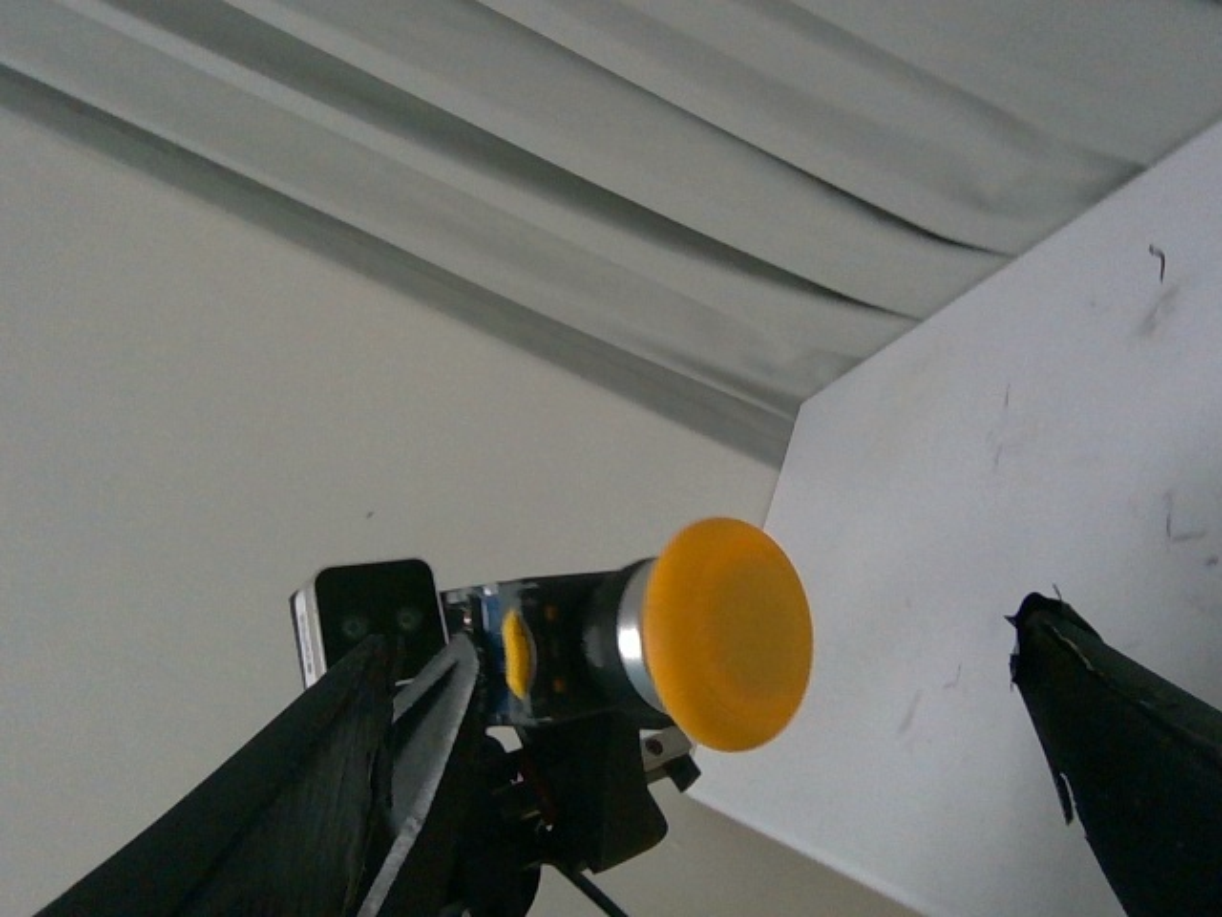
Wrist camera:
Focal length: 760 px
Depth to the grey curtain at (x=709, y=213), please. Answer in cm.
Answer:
approximately 64.4 centimetres
